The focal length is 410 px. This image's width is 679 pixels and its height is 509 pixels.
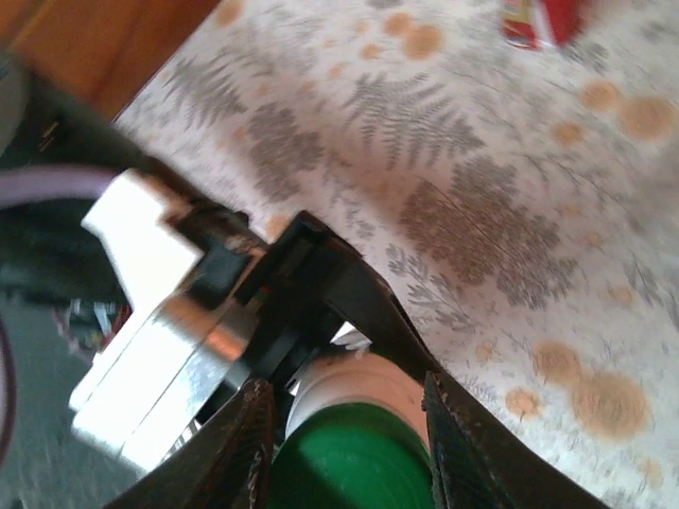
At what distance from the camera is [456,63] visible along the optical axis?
0.397 metres

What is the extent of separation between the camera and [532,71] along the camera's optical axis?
0.365 meters

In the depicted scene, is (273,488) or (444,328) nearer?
(273,488)

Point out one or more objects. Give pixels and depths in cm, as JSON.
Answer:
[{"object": "white bottle", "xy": [366, 375], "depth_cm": 12.2}, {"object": "green cap", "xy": [350, 471], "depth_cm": 8.5}]

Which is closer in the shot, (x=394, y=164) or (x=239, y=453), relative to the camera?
(x=239, y=453)

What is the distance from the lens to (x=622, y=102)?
1.078ft

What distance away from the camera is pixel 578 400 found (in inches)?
11.52

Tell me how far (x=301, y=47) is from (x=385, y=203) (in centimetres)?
23.4

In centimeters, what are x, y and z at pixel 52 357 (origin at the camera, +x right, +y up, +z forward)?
(-36.6, -12.6, 51.7)

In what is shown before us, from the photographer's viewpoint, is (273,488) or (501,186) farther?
(501,186)

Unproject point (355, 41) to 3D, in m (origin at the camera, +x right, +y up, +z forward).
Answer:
(0.016, 0.239, 0.452)

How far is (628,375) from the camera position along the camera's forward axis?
11.20 inches

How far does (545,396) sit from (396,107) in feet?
0.955

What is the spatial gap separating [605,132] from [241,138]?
368 mm

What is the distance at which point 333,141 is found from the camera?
17.01 inches

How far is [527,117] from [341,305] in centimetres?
29.7

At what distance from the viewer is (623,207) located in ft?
1.020

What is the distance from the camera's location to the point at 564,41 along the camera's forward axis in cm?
35.0
